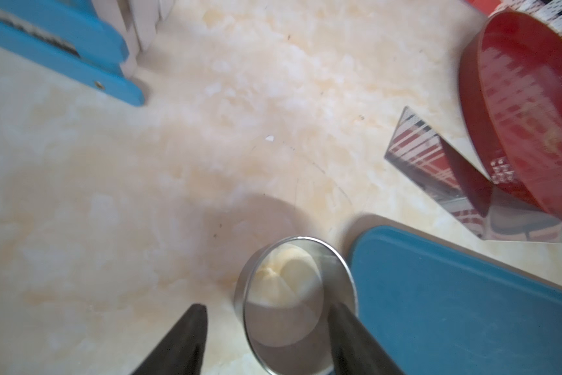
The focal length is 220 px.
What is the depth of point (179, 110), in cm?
15.9
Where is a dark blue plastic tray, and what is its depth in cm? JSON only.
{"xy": [473, 327], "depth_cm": 18.5}
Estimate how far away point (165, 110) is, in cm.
15.6
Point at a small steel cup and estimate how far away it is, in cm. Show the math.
Location: (287, 333)
Edge pixels: (245, 332), (354, 287)
Apparent size = sqrt((354 - 245)**2 + (332 - 287)**2) = 118 px
Real size ~ 7.4 cm
Distance from the camera = focal length * real size / apparent size = 220 * 7.4 / 118 = 13.8 cm
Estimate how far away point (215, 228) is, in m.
0.148
